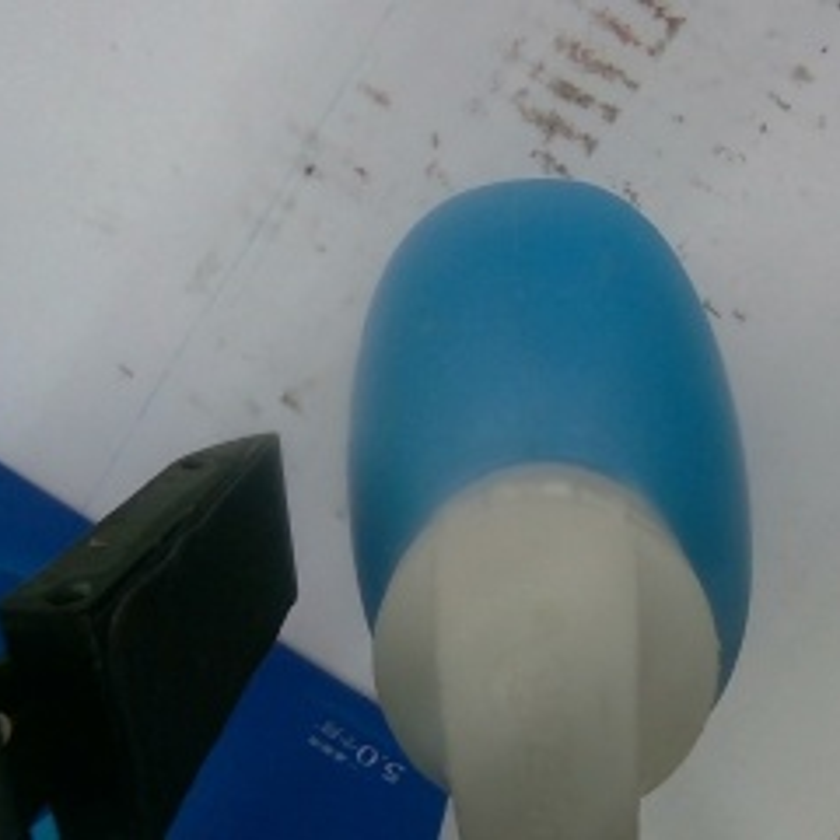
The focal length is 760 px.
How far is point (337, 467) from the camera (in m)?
0.263
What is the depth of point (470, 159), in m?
0.243
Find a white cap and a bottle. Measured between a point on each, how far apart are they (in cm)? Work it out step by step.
White cap: pixel (547, 649), depth ≈ 6.3 cm
Bottle: pixel (554, 533), depth ≈ 6.8 cm
Offset across the image ≈ 0.9 cm
Depth offset = 6.8 − 6.3 = 0.5 cm
Straight-line distance = √(offset across the image² + depth offset²) = √(0.9² + 0.5²) = 1.0 cm
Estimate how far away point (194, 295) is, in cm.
25.4
